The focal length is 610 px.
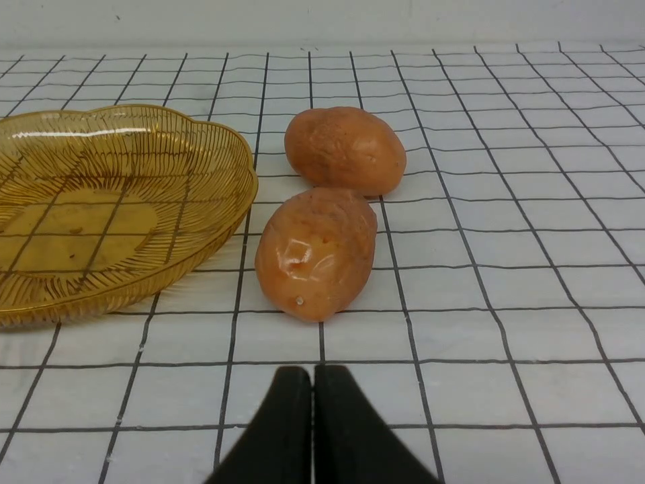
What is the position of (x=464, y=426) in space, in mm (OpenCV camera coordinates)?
(65, 85, 283)

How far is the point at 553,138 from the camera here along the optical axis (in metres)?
0.54

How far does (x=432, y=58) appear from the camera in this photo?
0.71m

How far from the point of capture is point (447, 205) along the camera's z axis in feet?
1.46

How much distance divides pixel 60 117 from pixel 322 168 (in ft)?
0.72

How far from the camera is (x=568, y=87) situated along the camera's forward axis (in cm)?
63.1

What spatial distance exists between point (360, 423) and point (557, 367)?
253mm

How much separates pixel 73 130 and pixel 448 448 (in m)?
0.38

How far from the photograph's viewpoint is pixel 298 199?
1.119 feet

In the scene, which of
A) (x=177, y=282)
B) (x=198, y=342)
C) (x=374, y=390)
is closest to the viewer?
(x=374, y=390)

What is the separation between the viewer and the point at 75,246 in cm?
39.6

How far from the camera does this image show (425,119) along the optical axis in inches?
22.39

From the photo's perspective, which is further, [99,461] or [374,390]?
[374,390]

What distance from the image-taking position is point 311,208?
0.33 m

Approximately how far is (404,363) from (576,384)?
0.08 metres

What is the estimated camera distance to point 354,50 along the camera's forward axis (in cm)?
72.6

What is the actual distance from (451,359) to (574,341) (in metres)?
0.07

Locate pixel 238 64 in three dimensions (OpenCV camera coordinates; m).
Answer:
(-0.095, -0.201, 0.694)

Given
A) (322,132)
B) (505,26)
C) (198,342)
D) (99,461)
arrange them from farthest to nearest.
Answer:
(505,26), (322,132), (198,342), (99,461)

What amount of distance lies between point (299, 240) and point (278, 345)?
2.30 inches

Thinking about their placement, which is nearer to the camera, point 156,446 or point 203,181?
point 156,446

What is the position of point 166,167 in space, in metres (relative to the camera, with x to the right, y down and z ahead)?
(-0.122, -0.059, 0.473)
